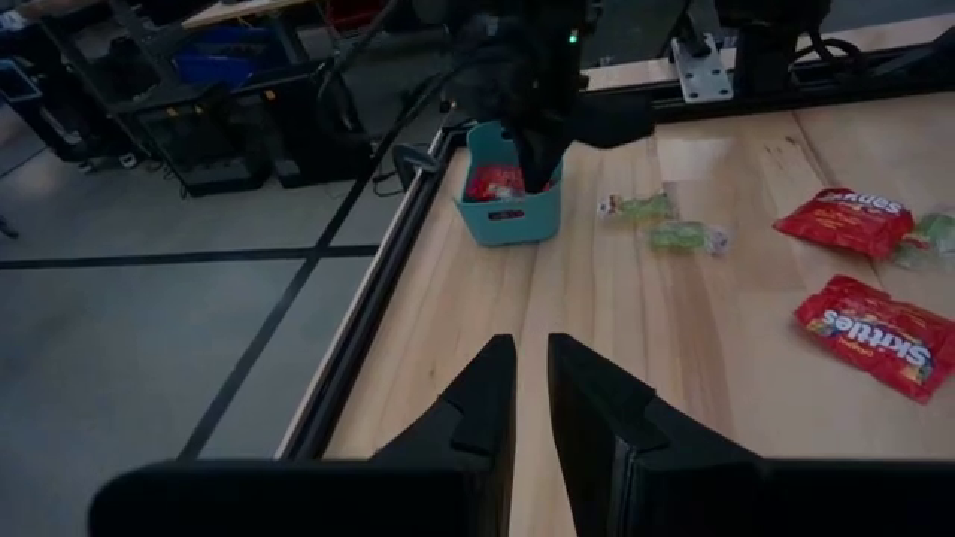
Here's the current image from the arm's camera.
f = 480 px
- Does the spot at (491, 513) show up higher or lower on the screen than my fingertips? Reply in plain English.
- In the photo, the spot at (491, 513) appears lower than the fingertips.
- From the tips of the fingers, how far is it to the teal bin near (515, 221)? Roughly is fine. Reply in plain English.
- Estimated at 34 cm.
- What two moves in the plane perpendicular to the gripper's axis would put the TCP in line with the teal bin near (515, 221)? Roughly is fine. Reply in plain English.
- The in-plane displacement from the gripper axis to the teal bin near (515, 221) amounts to 2 cm to the right and 5 cm down.
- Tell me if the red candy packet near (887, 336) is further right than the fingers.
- yes
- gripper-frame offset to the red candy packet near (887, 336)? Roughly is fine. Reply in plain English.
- You'd move 24 cm to the right, 8 cm down and 17 cm forward.
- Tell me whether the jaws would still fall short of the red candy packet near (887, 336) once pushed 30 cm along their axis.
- no
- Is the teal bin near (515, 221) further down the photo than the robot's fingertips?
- No.
